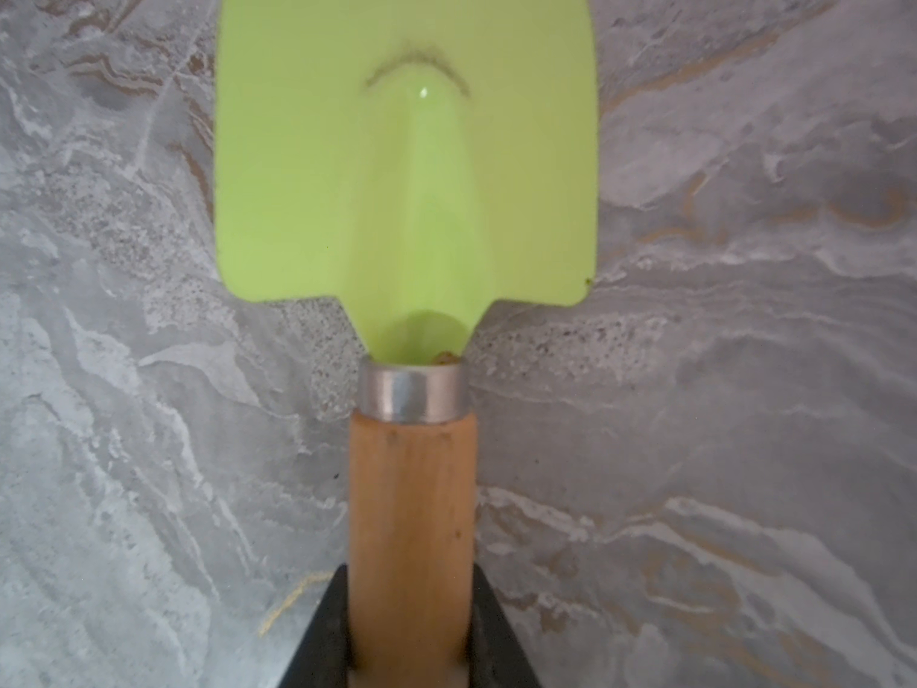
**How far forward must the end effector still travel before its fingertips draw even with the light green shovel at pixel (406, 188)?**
~1.3 cm.

